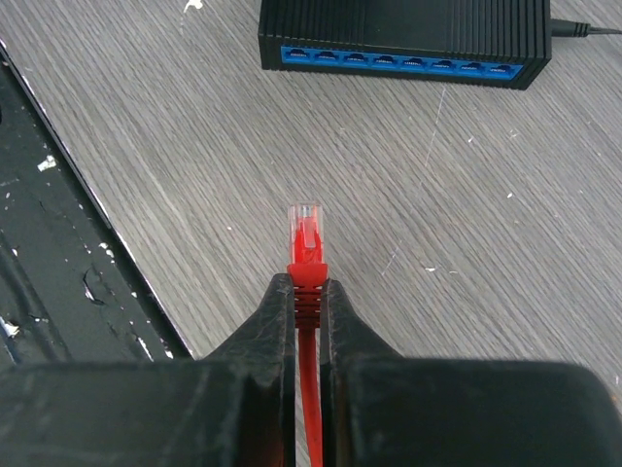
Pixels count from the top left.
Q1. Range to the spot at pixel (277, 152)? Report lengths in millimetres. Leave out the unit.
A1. 214

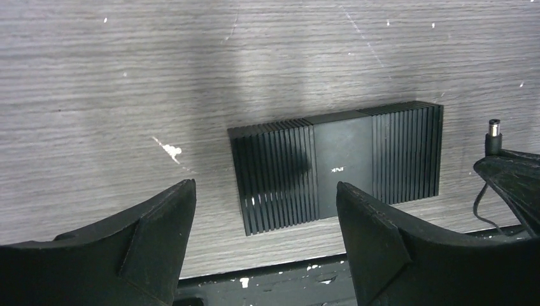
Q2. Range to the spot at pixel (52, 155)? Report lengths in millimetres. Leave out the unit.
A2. 167

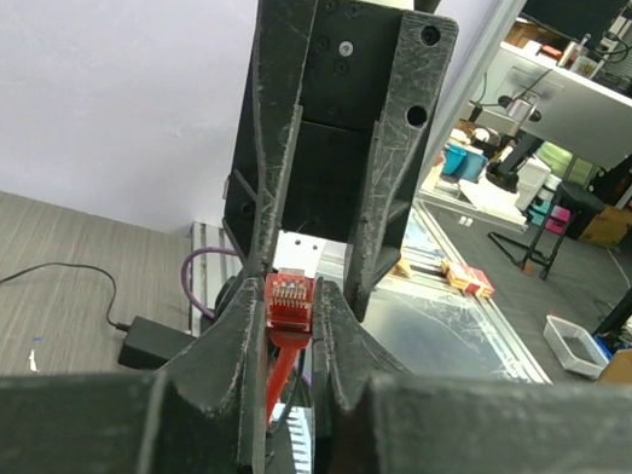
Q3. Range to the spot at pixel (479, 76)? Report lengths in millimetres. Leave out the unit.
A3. 751

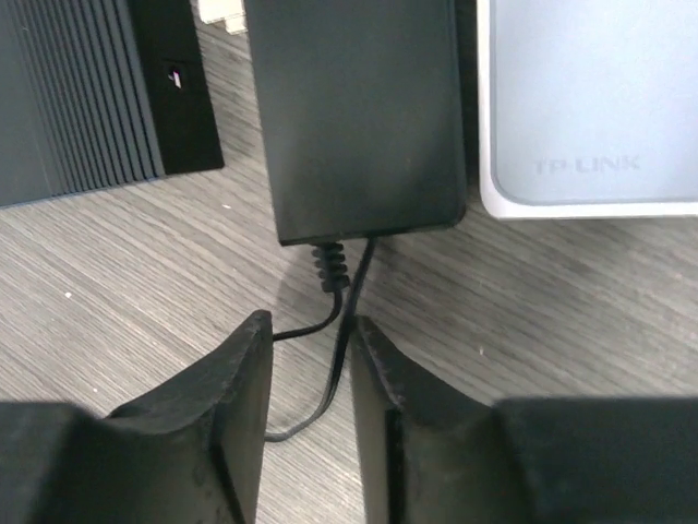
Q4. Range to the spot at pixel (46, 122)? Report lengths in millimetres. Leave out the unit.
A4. 137

